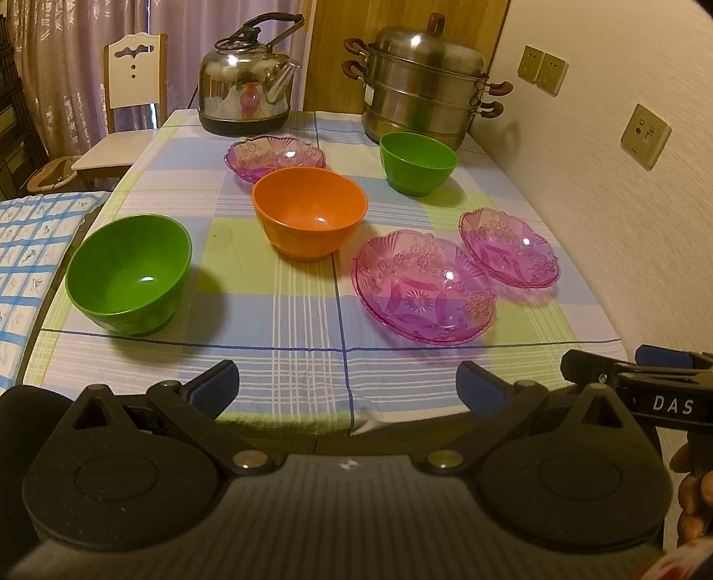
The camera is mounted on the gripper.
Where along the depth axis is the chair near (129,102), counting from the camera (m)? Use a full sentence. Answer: The camera sees the chair near (129,102) at a depth of 1.238 m.
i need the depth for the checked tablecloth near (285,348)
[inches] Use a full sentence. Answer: From where the picture was taken, the checked tablecloth near (285,348) is about 13.4 in away.
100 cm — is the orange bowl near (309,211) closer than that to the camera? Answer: Yes.
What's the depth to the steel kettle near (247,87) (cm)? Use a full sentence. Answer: From where the picture was taken, the steel kettle near (247,87) is about 57.7 cm away.
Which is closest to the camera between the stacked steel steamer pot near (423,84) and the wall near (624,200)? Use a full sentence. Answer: For the stacked steel steamer pot near (423,84) versus the wall near (624,200), closer to the camera is the wall.
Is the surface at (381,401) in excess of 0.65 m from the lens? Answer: No.
